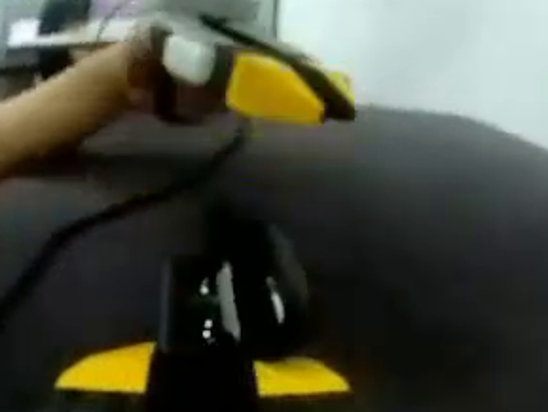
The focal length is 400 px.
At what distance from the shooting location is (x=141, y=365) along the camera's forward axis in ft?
0.305

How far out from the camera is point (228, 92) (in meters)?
0.191

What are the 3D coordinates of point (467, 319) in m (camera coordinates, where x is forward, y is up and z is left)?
(0.167, -0.054, -0.091)

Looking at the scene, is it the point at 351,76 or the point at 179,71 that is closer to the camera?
the point at 179,71

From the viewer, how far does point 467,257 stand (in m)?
0.223

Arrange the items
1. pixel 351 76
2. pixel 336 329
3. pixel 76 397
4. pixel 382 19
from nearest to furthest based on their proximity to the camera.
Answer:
pixel 76 397
pixel 336 329
pixel 382 19
pixel 351 76

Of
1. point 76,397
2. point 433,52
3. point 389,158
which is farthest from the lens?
point 433,52

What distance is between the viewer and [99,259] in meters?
0.189

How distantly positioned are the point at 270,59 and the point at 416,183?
0.209m

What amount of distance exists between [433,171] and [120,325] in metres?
0.326

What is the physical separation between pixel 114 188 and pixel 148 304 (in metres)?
0.139

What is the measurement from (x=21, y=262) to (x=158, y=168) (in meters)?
0.168

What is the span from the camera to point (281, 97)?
17.9cm

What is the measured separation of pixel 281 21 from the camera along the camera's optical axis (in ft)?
6.836

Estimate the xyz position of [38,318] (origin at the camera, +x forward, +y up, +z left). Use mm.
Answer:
(141, -49, 94)

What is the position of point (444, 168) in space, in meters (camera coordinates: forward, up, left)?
(0.394, 0.035, -0.180)

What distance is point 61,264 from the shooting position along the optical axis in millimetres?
178

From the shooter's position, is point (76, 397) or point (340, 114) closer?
point (76, 397)

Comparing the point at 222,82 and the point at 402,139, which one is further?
the point at 402,139

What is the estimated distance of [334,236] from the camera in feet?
0.783

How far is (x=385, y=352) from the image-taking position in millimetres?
148

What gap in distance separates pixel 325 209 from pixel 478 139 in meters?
0.405

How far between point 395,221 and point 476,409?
0.159 metres
